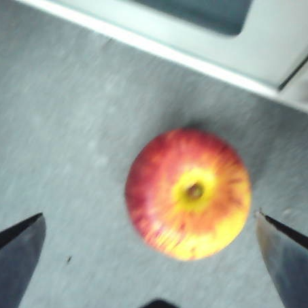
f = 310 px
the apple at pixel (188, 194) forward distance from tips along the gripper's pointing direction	3.1 centimetres
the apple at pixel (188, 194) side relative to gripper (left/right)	Right
